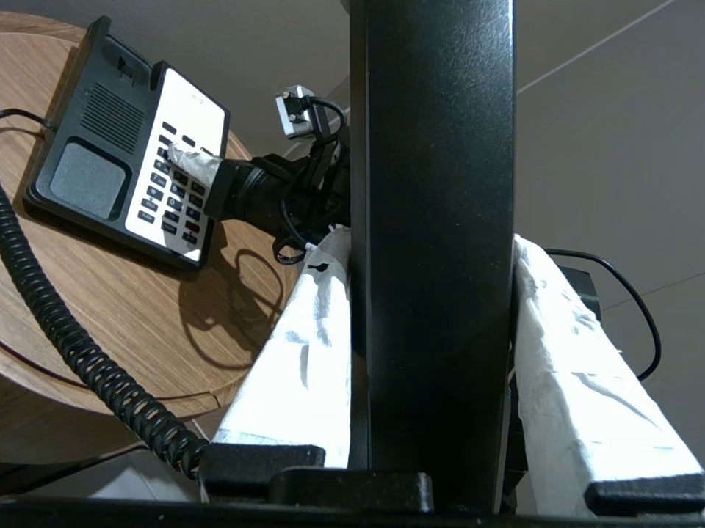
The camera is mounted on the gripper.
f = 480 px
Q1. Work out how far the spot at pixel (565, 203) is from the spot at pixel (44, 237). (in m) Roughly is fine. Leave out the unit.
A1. 0.92

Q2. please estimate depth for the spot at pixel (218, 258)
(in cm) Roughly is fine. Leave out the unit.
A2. 54

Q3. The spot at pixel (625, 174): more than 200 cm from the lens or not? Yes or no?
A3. No.

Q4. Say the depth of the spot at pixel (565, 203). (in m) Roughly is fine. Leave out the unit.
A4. 0.99

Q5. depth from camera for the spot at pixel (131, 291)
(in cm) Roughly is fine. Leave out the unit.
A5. 43

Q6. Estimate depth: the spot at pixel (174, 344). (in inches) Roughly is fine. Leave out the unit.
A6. 18

